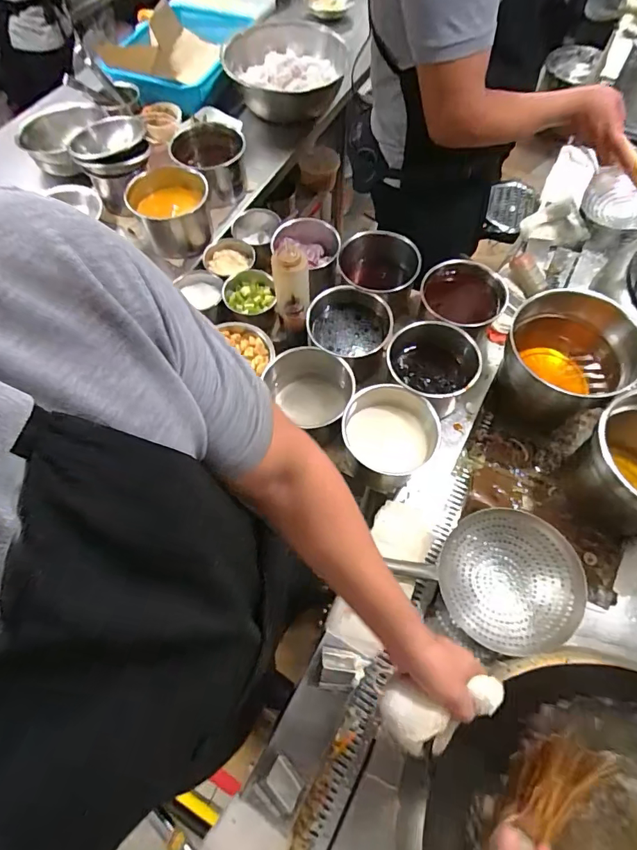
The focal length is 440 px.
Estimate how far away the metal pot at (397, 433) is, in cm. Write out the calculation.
Endpoints: (390, 383), (390, 496)
Actual size: about 21.1 cm
Size in the image = 496 - 383 = 113 px
Distance from the camera = focal length * actual size / size in the image = 440 * 21.1 / 113 = 82.2 cm
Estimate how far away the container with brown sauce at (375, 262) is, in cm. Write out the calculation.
Endpoints: (338, 262), (422, 262)
Actual size: about 18.7 cm
Size in the image = 422 - 338 = 84 px
Distance from the camera = focal length * actual size / size in the image = 440 * 18.7 / 84 = 98.0 cm
